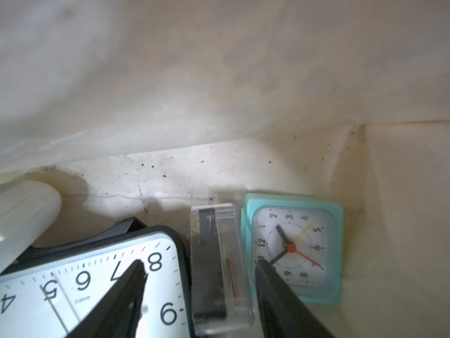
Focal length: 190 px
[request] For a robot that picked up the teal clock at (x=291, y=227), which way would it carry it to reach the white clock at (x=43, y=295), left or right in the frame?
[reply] Left.
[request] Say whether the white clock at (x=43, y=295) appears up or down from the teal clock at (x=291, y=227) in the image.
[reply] Down.
